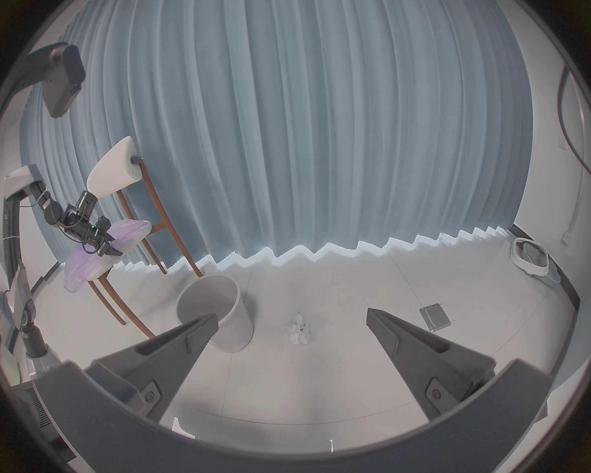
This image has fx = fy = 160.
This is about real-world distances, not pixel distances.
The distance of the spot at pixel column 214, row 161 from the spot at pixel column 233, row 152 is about nine centimetres.
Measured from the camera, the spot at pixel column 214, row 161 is fifty-nine centimetres away.
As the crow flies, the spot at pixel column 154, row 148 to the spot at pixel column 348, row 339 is one hundred nineteen centimetres.
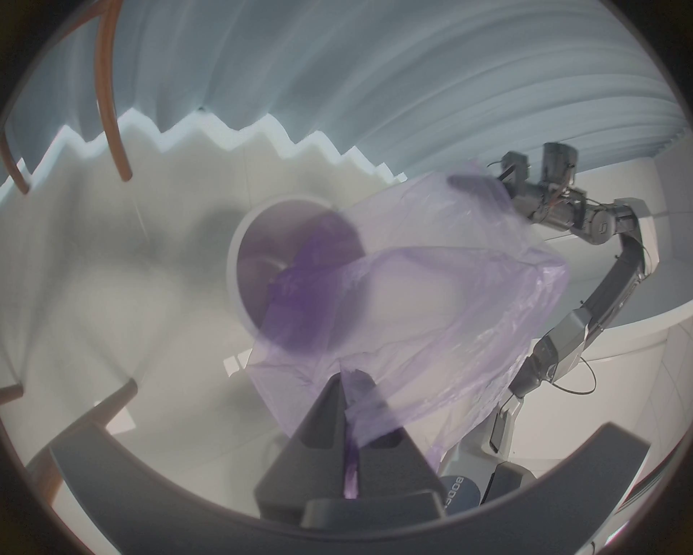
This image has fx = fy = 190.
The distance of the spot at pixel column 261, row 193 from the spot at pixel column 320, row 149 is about thirty-four centimetres.
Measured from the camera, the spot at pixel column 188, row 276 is thirty-two centimetres away.
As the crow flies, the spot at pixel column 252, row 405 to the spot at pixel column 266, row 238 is thirty-seven centimetres.
